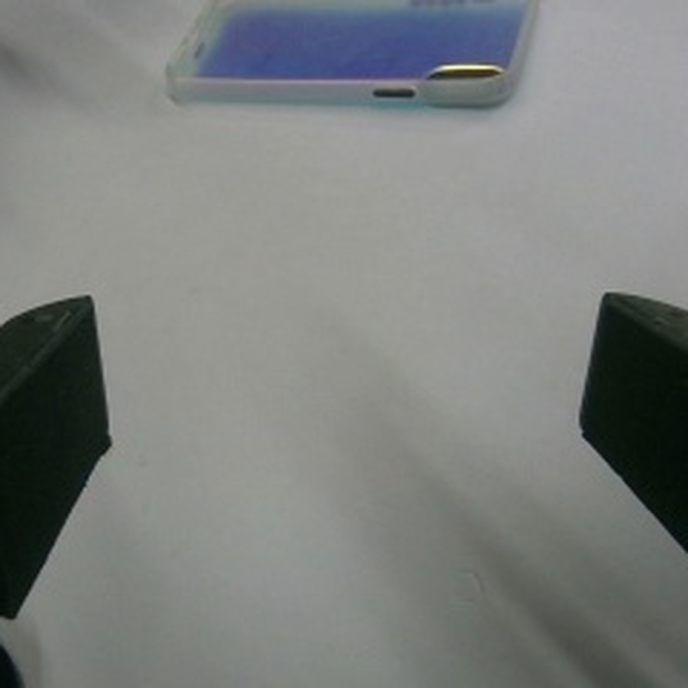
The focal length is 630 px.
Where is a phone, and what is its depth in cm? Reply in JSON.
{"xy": [285, 50], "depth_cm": 27.0}
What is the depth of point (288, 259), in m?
0.207
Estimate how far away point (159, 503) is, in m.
0.170
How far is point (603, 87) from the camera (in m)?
0.217
